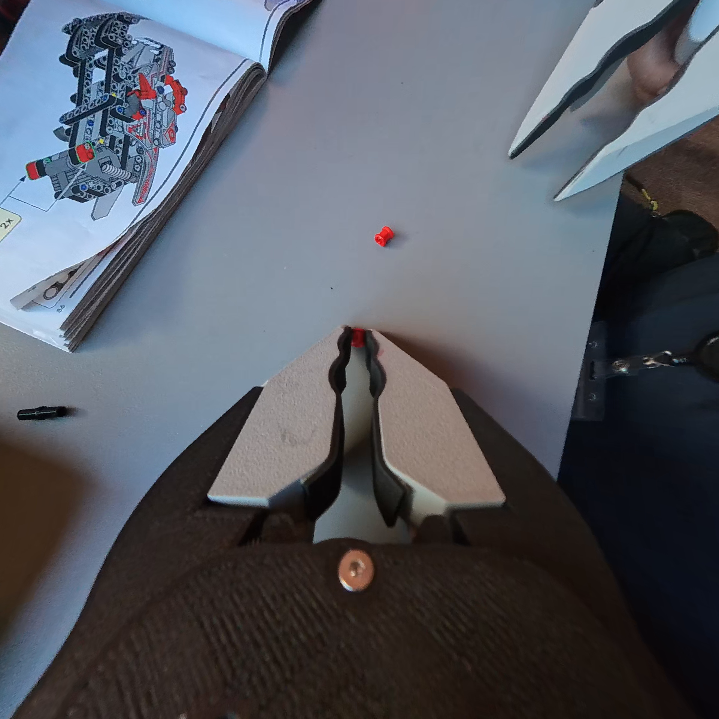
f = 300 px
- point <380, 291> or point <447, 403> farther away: Point <380, 291>.
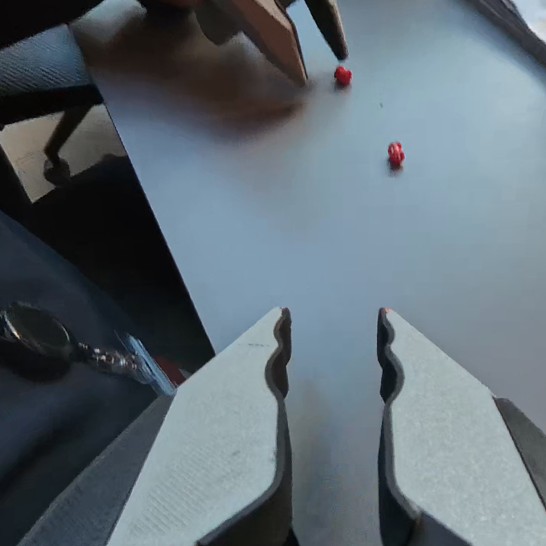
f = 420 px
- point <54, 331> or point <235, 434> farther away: Point <54, 331>.
